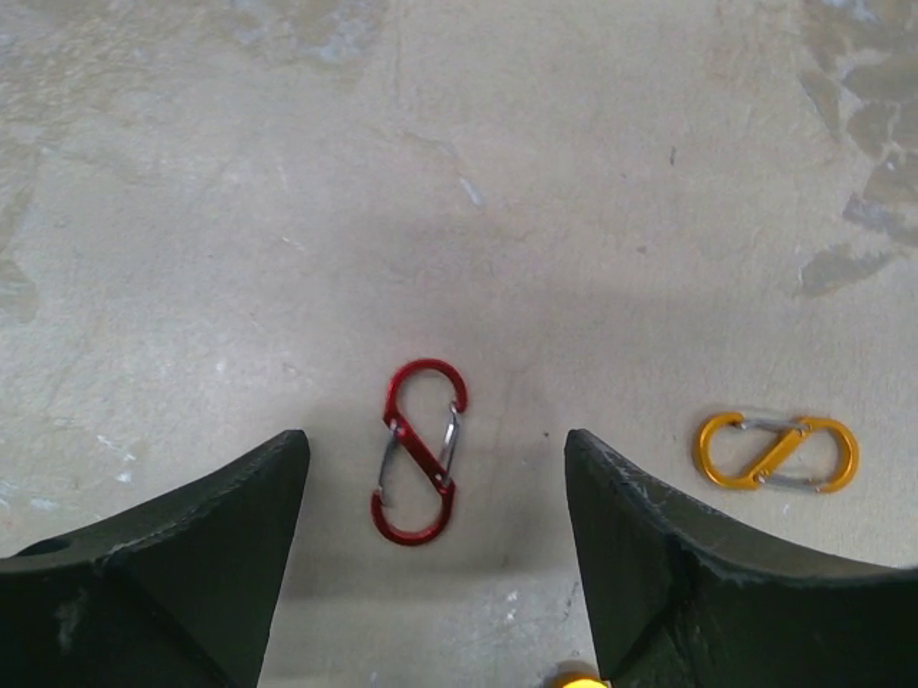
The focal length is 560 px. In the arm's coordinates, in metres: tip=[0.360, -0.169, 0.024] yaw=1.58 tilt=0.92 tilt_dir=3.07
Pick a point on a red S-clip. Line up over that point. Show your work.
Red S-clip: at (420, 452)
Going straight down, the gripper lands at: (433, 440)
Offset right in the image ≈ -0.004 m
Offset up in the image ≈ -0.004 m
Image right, in the arm's axes = (cos(yaw), sin(yaw)) = (cos(1.58), sin(1.58)) = (-0.009, 1.000)
Image up, in the arm's axes = (-sin(yaw), cos(yaw)) = (-1.000, -0.009)
Move = offset right × image right + offset up × image up = -0.004 × (-0.009, 1.000) + (-0.004) × (-1.000, -0.009) = (0.004, -0.004) m
New position = tip + move = (0.360, -0.169) + (0.004, -0.004) = (0.364, -0.173) m
Length of the move = √(0.004² + (-0.004)²) = 0.006 m
Lined up before the move (within 0.02 m)? 0.006 < 0.02, so yes
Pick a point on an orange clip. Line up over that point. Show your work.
Orange clip: at (776, 452)
Going straight down, the gripper lands at: (433, 440)
Offset right in the image ≈ 0.100 m
Offset up in the image ≈ -0.005 m
Image right, in the arm's axes = (cos(yaw), sin(yaw)) = (cos(1.58), sin(1.58)) = (-0.009, 1.000)
Image up, in the arm's axes = (-sin(yaw), cos(yaw)) = (-1.000, -0.009)
Move = offset right × image right + offset up × image up = 0.100 × (-0.009, 1.000) + (-0.005) × (-1.000, -0.009) = (0.004, 0.100) m
New position = tip + move = (0.360, -0.169) + (0.004, 0.100) = (0.364, -0.069) m
Length of the move = √(0.004² + 0.100²) = 0.100 m
Lined up before the move (within 0.02 m)? 0.100 ≥ 0.02, so no
